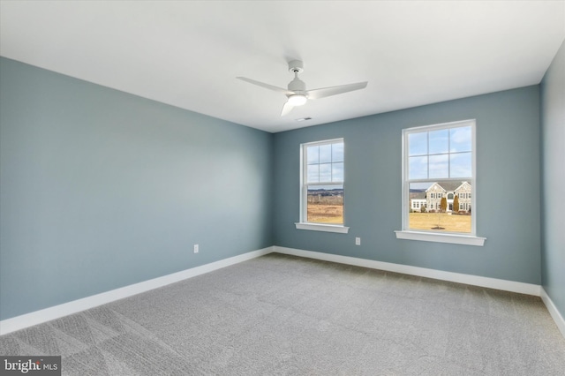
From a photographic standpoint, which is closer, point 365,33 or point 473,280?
point 365,33

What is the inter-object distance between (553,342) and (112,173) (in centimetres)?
460

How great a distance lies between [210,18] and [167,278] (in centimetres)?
325

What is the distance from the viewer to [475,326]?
254 cm

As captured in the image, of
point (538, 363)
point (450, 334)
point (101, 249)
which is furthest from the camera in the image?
point (101, 249)

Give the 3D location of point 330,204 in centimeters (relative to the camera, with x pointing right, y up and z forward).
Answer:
(89, -30, 507)

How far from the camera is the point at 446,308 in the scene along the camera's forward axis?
2.92 metres

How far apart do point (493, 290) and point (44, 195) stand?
5186 millimetres

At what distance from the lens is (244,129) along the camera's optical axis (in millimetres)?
5094

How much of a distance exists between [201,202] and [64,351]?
8.03ft

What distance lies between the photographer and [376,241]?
4.43 metres

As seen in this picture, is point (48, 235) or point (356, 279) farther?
point (356, 279)

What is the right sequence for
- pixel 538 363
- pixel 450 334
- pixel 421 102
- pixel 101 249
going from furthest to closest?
pixel 421 102 > pixel 101 249 > pixel 450 334 > pixel 538 363

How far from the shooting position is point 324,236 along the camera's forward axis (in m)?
5.01

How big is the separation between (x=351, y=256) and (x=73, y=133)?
423cm

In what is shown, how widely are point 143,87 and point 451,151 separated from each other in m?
4.15

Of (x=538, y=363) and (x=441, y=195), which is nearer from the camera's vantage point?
(x=538, y=363)

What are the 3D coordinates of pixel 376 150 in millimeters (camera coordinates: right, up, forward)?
(1531, 611, 4453)

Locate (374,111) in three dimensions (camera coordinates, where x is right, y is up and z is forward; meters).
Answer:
(1.45, 1.20, 4.29)

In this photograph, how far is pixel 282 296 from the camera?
3318 millimetres

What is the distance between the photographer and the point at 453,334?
2402mm

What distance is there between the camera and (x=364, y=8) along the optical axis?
1881 mm

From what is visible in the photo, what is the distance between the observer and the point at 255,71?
283 cm
